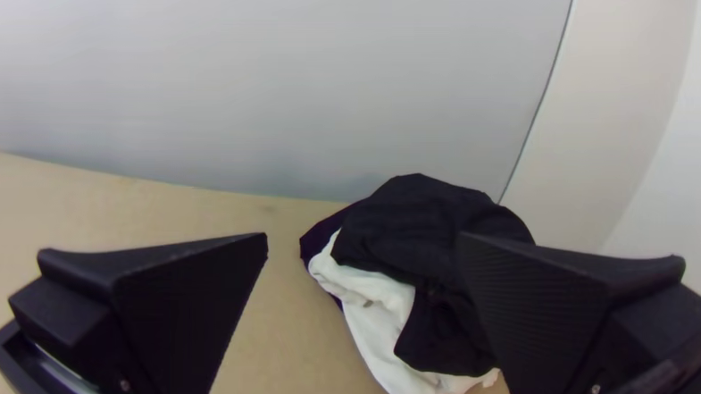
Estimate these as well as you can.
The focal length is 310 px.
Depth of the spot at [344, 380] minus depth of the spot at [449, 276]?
2.1 inches

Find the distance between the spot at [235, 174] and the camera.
23.2 inches

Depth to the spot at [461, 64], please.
21.3 inches

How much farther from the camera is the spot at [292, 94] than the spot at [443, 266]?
10.0 inches

